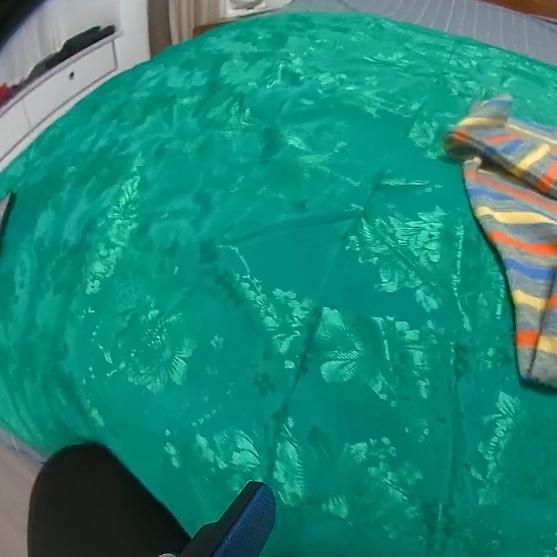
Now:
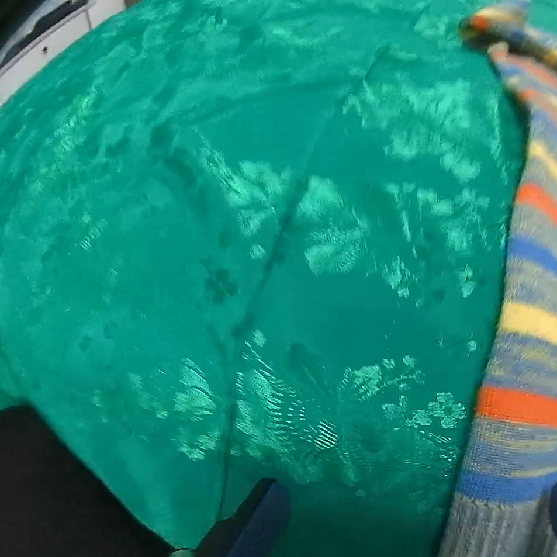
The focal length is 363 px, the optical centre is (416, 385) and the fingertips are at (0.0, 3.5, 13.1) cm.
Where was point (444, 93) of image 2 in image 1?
[423, 225]
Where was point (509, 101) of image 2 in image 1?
[473, 227]
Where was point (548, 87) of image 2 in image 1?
[509, 205]
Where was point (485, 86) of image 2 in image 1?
[456, 213]
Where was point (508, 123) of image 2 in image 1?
[470, 251]
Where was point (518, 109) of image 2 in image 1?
[479, 236]
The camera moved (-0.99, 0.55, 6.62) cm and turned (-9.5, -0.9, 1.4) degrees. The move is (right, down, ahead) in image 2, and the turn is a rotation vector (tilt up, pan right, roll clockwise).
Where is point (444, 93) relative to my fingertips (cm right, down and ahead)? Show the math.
Same point in image 1: (423, 225)
Lens distortion: too large to triangulate
Estimated depth ≈ 14.0 cm
Right of the camera ≈ 1.4 cm
Down from the camera ≈ -14.9 cm
Offset = (right, down, depth) - fingertips = (1.4, -14.9, 14.0) - (0.0, 3.5, 13.1) = (1.4, -18.4, 0.9) cm
Between the fingers? no
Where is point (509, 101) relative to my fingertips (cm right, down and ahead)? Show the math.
Same point in image 1: (473, 227)
Lens distortion: too large to triangulate
Estimated depth ≈ 14.6 cm
Right of the camera ≈ 5.0 cm
Down from the camera ≈ -15.3 cm
Offset = (right, down, depth) - fingertips = (5.0, -15.3, 14.6) - (0.0, 3.5, 13.1) = (5.0, -18.8, 1.5) cm
Between the fingers? no
